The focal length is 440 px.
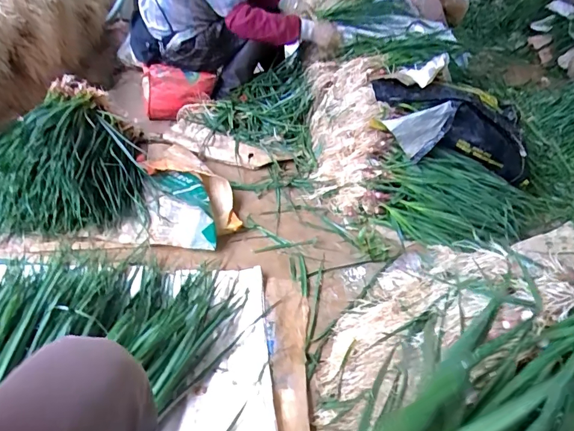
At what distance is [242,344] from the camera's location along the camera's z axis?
91.1 cm

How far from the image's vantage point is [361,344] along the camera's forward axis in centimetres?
80.5

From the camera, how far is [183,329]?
869 millimetres

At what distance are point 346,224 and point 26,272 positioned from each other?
0.819 m

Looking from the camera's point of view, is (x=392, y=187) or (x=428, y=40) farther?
(x=428, y=40)

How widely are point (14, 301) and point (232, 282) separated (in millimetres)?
447

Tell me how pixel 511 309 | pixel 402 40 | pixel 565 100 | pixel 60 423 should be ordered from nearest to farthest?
1. pixel 60 423
2. pixel 511 309
3. pixel 402 40
4. pixel 565 100

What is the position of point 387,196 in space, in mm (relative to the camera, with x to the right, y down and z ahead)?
(282, -53, 1227)

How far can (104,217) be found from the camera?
1.212 metres

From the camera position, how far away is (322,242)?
3.893 feet

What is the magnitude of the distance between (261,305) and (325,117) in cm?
66.9

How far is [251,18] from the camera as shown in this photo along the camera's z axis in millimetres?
1178

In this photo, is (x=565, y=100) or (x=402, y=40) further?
(x=565, y=100)

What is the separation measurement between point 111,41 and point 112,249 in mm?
1166

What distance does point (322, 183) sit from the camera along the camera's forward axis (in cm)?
135.2

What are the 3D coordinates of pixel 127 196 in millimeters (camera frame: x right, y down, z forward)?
(-457, -54, 1253)

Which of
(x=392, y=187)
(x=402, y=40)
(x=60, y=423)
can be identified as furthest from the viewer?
(x=402, y=40)

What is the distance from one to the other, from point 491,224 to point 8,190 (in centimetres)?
135.8

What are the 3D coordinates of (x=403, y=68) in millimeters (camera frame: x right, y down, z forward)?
(332, -418, 1250)

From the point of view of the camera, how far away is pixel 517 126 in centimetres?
133.3

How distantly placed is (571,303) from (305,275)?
720mm

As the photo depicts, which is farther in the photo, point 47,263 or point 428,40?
point 428,40

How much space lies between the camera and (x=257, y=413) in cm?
76.8
